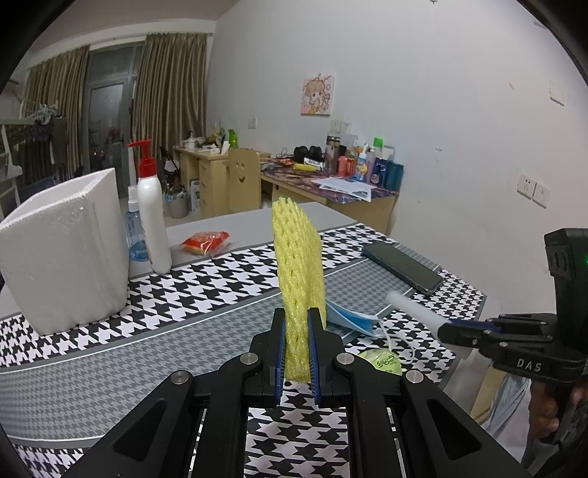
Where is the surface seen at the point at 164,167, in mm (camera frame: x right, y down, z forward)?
(-1807, -1224, 2557)

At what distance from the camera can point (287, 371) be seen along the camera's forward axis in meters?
0.106

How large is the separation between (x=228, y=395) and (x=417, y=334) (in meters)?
0.276

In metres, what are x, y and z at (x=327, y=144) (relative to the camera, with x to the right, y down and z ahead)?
(0.176, -0.617, 1.138)

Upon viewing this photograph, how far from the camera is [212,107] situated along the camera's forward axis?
2.650 metres

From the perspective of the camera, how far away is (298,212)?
152 mm

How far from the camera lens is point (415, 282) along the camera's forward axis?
0.341 m

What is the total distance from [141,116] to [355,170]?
3.286 meters

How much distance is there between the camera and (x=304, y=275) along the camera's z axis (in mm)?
124

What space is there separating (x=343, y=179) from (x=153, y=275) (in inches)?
38.37

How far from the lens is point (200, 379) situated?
0.232 ft

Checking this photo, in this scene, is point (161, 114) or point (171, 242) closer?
point (171, 242)

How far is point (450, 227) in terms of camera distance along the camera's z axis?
918mm

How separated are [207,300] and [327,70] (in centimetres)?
161.5

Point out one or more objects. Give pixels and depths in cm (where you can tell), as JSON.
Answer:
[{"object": "small spray bottle", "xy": [133, 228], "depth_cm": 30.7}, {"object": "red snack packet", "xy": [205, 243], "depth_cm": 35.8}, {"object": "yellow foam net sleeve", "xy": [298, 265]}, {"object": "houndstooth mat", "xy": [205, 291], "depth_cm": 29.2}, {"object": "white pump bottle", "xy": [152, 210], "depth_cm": 25.7}, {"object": "white foam box", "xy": [65, 250]}]

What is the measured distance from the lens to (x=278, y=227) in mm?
139

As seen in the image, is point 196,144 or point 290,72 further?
point 196,144

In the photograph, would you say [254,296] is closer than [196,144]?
Yes
